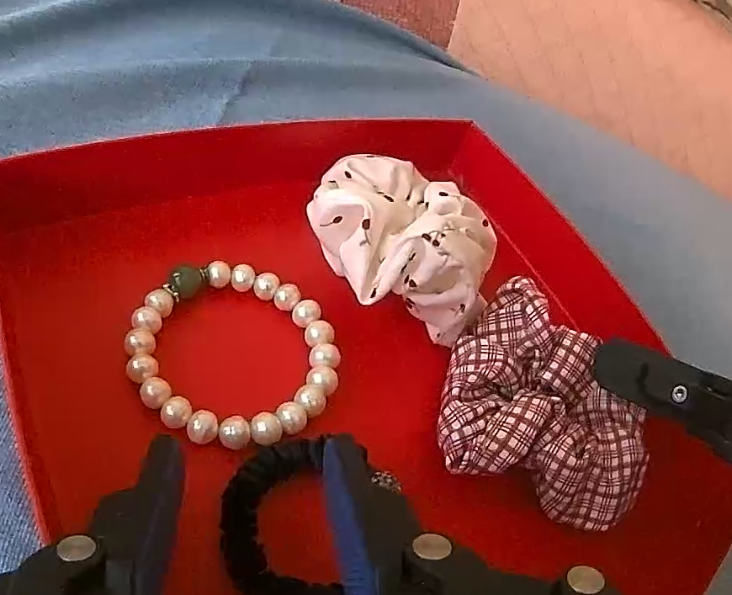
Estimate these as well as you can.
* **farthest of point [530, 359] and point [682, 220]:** point [682, 220]
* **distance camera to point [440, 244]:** 16 cm
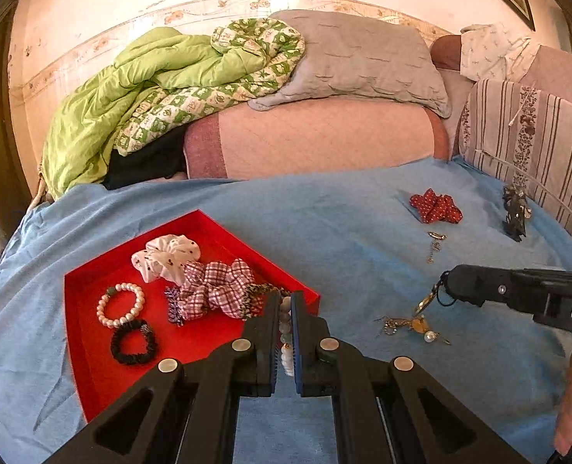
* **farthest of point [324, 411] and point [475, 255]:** point [475, 255]
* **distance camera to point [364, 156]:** 59 cm
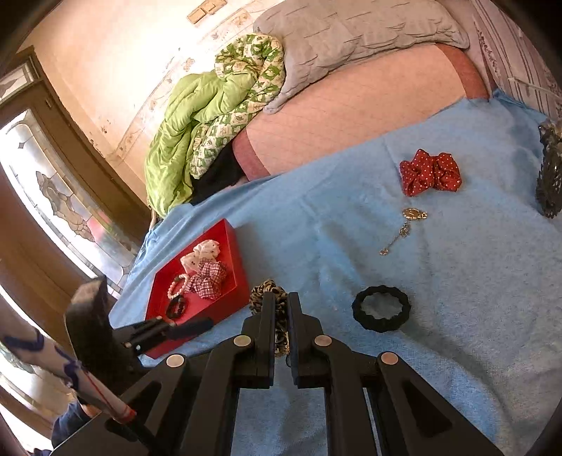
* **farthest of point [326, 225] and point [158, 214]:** point [158, 214]
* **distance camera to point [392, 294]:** 18 cm
